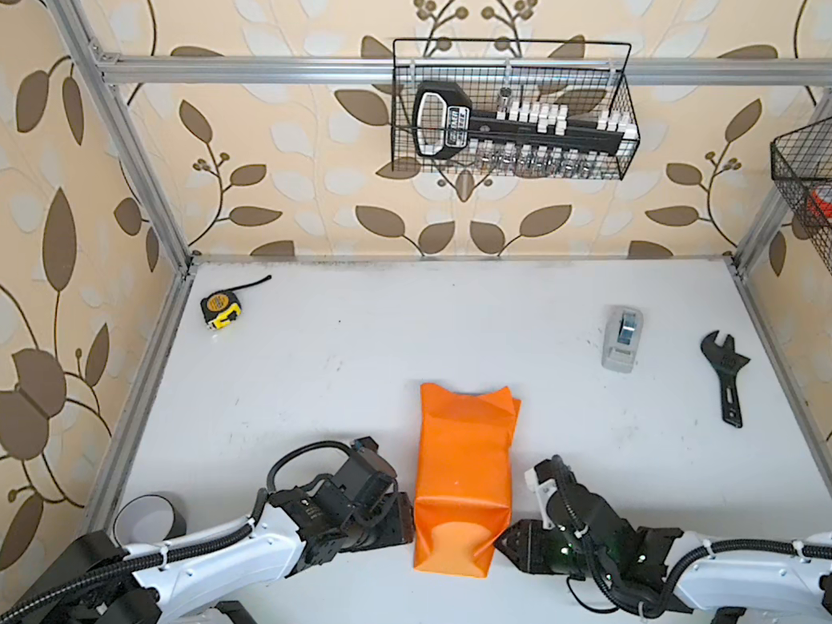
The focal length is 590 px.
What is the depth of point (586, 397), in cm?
101.6
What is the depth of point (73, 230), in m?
0.916
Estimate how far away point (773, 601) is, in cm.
52.8
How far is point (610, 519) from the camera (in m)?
0.675
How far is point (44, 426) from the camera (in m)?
0.853
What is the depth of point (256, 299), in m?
1.183
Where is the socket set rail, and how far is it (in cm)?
(446, 126), 86.2 cm
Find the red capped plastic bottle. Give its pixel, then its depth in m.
(829, 201), 0.891 m
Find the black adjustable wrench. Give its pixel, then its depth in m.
(725, 356), 1.058 m
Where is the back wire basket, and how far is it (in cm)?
(460, 108), 83.2 cm
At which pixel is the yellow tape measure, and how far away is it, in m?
(219, 308), 1.102 m
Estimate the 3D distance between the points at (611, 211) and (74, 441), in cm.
102.9
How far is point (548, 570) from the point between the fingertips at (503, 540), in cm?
10.3
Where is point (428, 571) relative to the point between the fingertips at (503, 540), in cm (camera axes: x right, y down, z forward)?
-11.0, 4.0, -1.3
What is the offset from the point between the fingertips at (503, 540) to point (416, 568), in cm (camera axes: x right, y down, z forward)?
-12.6, 3.2, -2.1
